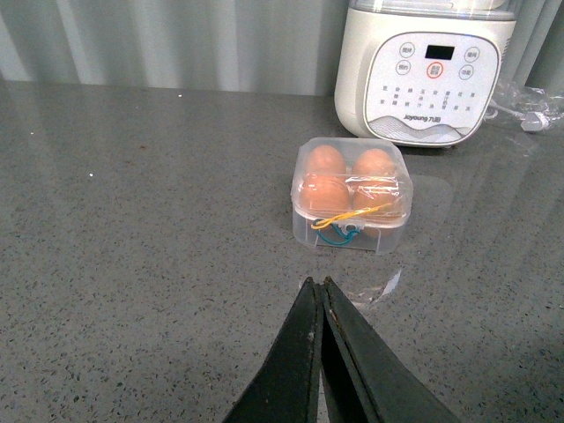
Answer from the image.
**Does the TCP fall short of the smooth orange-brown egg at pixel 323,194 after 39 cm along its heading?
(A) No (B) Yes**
(A) No

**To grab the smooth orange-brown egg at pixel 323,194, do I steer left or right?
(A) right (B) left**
(A) right

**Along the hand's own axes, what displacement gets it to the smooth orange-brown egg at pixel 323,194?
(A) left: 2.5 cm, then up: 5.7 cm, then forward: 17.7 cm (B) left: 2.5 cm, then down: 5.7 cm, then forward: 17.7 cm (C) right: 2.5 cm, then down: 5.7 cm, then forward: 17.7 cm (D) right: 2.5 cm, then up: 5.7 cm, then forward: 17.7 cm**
(C) right: 2.5 cm, then down: 5.7 cm, then forward: 17.7 cm

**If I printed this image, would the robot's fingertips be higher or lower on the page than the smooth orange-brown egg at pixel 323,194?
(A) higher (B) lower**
(B) lower

